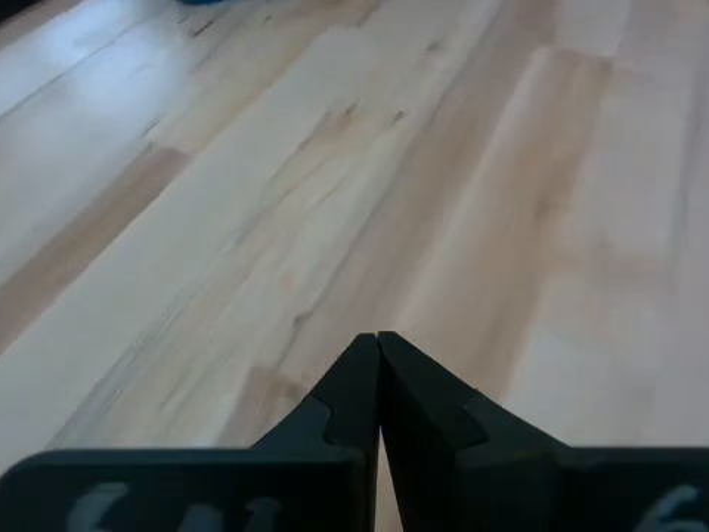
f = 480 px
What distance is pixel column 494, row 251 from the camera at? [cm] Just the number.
20.3
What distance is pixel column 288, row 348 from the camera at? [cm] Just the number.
17.7
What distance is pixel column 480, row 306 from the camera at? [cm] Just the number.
18.7
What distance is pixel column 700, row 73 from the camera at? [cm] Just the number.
27.9
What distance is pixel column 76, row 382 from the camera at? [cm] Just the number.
16.8
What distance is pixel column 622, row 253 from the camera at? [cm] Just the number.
20.2
